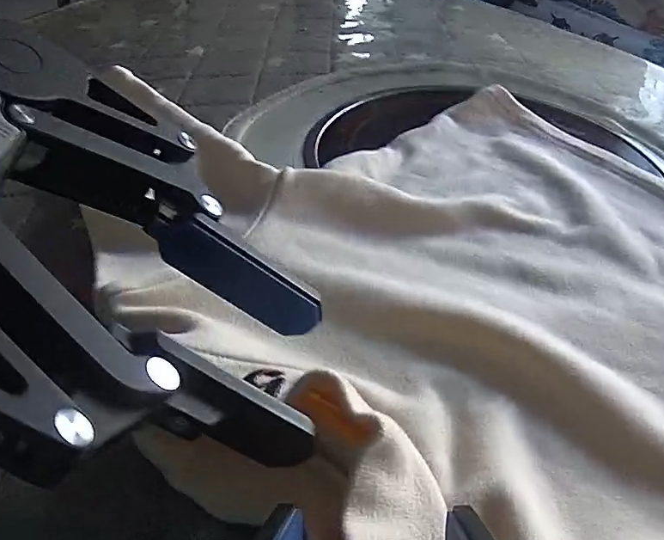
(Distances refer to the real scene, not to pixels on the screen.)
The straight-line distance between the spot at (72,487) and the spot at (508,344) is 16.6 centimetres.
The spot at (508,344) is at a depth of 23.4 centimetres.
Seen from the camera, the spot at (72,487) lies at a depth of 19.3 centimetres.
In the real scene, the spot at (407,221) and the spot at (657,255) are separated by 13.3 centimetres, point to point.
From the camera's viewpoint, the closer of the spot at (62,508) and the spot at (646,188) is the spot at (62,508).
